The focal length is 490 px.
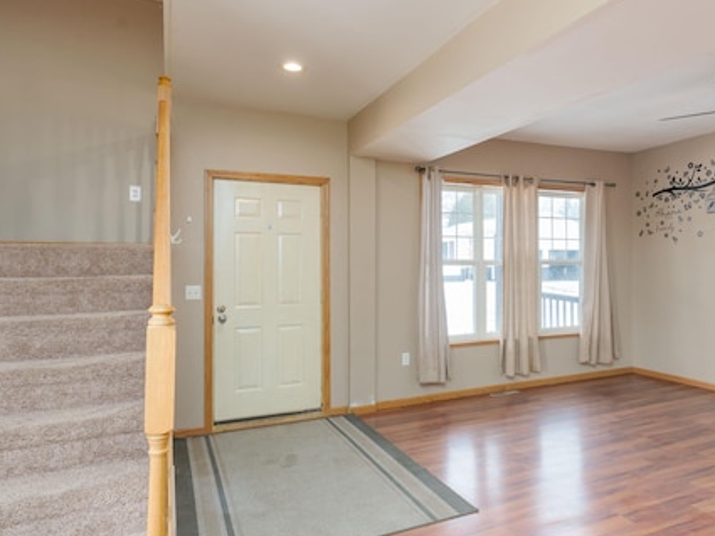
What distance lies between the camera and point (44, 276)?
324 cm

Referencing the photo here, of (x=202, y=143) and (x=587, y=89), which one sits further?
(x=202, y=143)

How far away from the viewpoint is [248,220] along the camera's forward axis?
4.30 metres

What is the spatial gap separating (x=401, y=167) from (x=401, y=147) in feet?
2.07

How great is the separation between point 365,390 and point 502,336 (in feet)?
5.10

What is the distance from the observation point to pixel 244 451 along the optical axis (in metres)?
3.73

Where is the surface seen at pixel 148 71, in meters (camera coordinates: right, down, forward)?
(-1.65, -1.59, 4.21)

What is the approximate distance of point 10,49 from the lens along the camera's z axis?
394 centimetres

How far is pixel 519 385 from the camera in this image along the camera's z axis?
510cm

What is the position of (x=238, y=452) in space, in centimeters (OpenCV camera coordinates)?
(-83, 132, 370)

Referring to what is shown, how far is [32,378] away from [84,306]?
634mm

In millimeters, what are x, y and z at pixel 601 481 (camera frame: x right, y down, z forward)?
(1510, 1320, 2893)

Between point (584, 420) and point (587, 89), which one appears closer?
point (587, 89)

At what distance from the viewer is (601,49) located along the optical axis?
2.09 metres

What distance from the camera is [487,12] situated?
242 cm

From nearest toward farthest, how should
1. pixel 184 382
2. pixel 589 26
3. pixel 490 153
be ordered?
pixel 589 26 → pixel 184 382 → pixel 490 153

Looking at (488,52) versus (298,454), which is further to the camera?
(298,454)

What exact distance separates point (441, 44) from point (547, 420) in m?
3.10

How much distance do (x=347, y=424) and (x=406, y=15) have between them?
3.14 m

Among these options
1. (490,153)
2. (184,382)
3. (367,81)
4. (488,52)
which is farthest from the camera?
(490,153)

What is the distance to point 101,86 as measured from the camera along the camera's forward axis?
13.5 ft

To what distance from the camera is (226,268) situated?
166 inches

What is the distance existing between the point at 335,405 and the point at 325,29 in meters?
3.10
